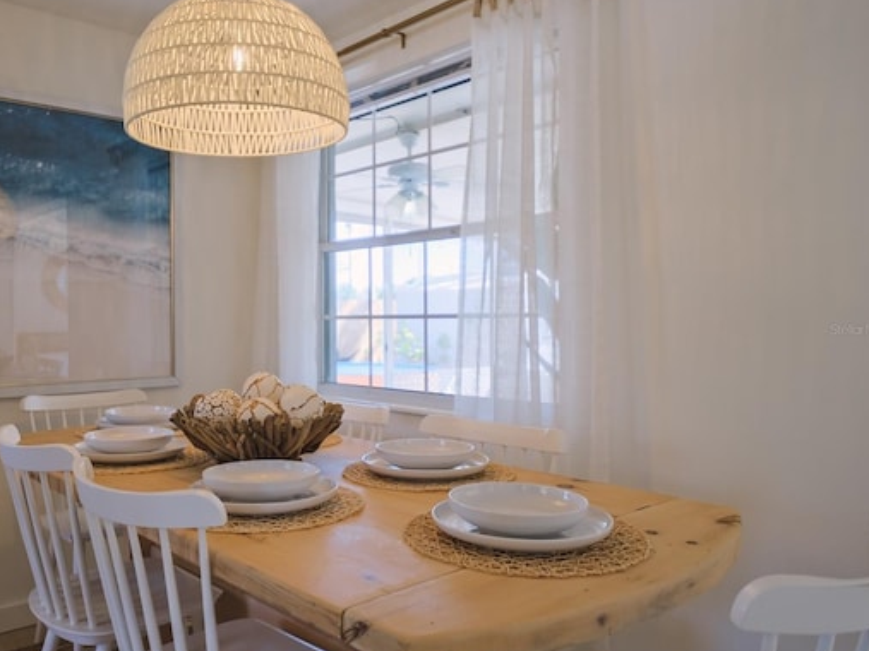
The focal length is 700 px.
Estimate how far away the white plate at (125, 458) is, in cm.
178.4
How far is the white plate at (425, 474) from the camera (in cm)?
158.7
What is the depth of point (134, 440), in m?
1.803
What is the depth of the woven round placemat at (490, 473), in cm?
158.2
